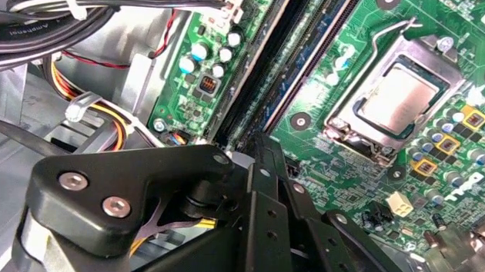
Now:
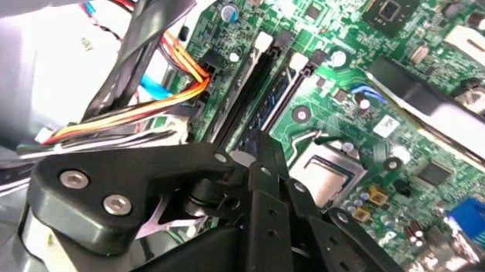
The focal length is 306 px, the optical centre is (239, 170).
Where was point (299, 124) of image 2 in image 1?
[383, 12]
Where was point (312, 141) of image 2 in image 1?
[400, 35]
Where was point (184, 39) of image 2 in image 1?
out of view
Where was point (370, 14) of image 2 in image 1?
out of view
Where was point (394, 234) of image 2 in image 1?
[481, 177]
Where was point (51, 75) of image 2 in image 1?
out of view
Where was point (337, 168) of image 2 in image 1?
[427, 76]
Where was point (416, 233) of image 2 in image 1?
out of view
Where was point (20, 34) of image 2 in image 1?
out of view
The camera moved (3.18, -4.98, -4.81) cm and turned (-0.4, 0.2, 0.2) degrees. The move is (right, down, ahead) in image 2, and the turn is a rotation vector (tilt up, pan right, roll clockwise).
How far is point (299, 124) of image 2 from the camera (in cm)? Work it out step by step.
Match in image 1: (383, 12)
Lens distortion: small
Without the rotation = (383, 12) rotated by (0.4, -0.2, -0.2) degrees = (382, 9)
Shift in y = 9 - 124 = -115 px
Pixels from centre = 9 - 170 = -161 px
Depth = (focal length * move down - pixels from centre * move ahead) / shift = (306 * (-4.98) - (-161) * (-4.81)) / (-115) = (-1523.88 - 774.41) / (-115) = -2298.29 / (-115) = 20.0 cm
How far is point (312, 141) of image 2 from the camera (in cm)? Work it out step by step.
Match in image 1: (400, 35)
Lens distortion: small
Without the rotation = (400, 35) rotated by (0.4, -0.2, -0.2) degrees = (399, 32)
Shift in y = 32 - 141 = -109 px
Pixels from centre = 32 - 170 = -138 px
Depth = (focal length * move down - pixels from centre * move ahead) / shift = (306 * (-4.98) - (-138) * (-4.81)) / (-109) = (-1523.88 - 663.78) / (-109) = -2187.66 / (-109) = 20.1 cm
